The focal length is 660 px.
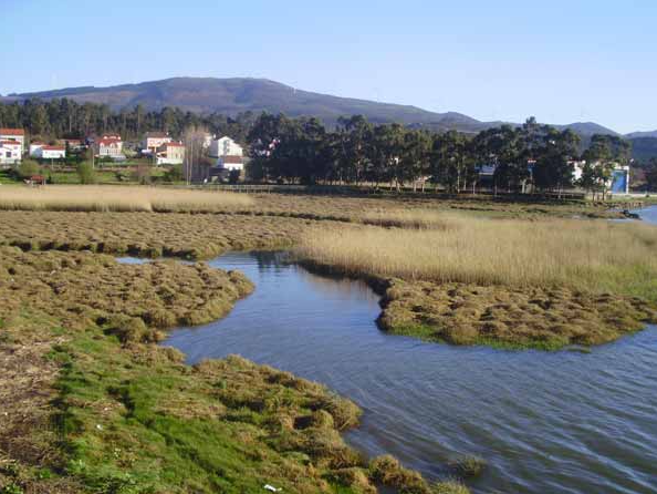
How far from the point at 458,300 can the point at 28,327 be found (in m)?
12.2

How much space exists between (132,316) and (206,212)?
35809 millimetres

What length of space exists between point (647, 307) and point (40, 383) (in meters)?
17.8

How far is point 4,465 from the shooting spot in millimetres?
7376

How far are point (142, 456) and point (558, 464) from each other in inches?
238

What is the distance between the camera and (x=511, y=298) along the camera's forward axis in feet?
69.4

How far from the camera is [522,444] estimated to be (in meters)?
10.5

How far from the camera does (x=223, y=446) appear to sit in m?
9.18

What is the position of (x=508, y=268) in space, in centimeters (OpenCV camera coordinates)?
(665, 80, 2416)

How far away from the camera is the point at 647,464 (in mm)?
9982

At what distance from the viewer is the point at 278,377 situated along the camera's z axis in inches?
505

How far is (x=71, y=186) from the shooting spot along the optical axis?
65312mm

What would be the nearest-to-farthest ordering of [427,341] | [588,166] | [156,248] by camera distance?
1. [427,341]
2. [156,248]
3. [588,166]

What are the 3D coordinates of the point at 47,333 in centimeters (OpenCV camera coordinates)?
(-584, 180, 1370)

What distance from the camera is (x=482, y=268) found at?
956 inches

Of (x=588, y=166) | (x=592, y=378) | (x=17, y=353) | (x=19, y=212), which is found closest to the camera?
(x=17, y=353)

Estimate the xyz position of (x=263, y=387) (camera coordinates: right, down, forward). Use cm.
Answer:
(-120, 259, 1213)

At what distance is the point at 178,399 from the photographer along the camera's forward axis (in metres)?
10.8

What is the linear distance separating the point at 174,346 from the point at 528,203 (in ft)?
207

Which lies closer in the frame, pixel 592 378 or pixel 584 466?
pixel 584 466

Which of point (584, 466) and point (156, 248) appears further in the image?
point (156, 248)

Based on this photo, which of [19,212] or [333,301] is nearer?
[333,301]

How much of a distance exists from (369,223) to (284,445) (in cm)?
3592
